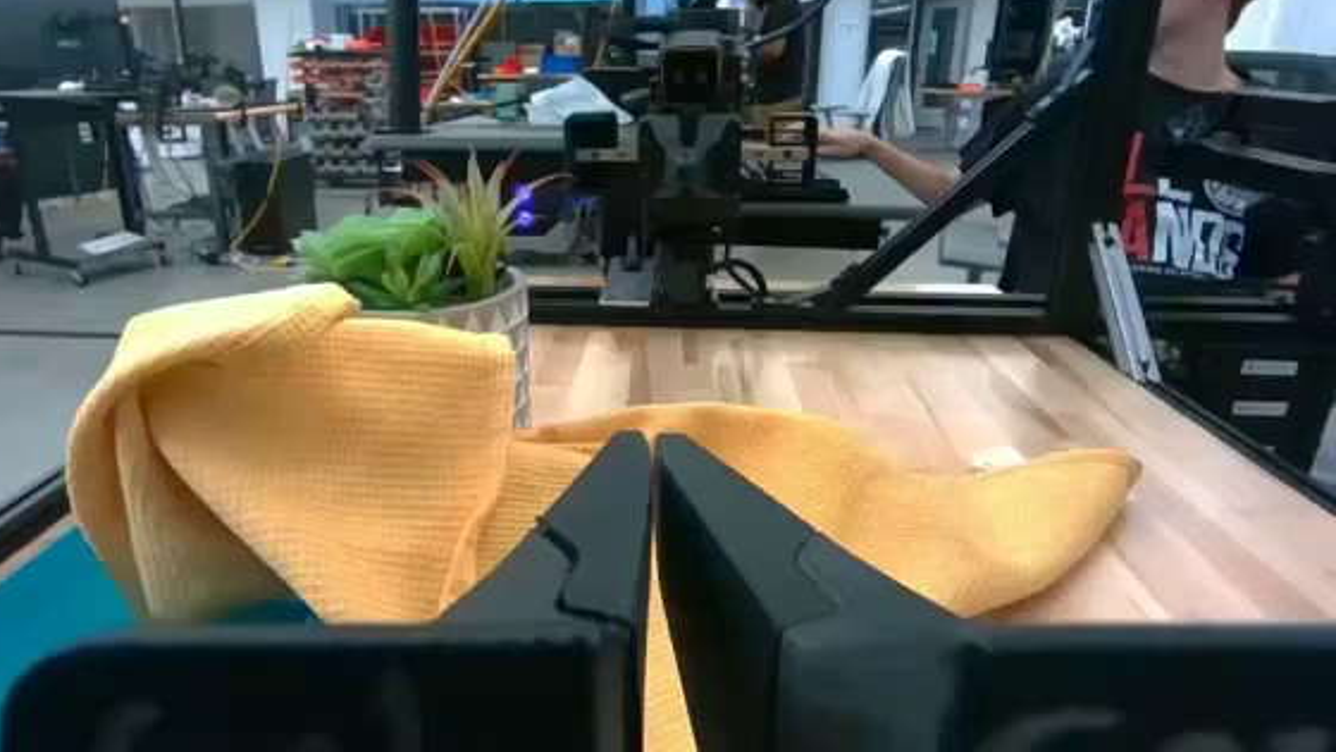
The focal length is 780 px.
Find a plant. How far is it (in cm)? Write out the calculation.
Location: (416, 261)
Edge pixels: (302, 257), (511, 220)
Span in the image = sqrt((511 - 302)^2 + (257 - 220)^2) = 212 px
Real span: about 12.5 cm
Distance from the camera = focal length * real span / span in the image = 780 * 12.5 / 212 = 46.0 cm
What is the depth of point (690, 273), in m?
0.775
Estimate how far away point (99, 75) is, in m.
4.780
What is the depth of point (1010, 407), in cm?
57.2
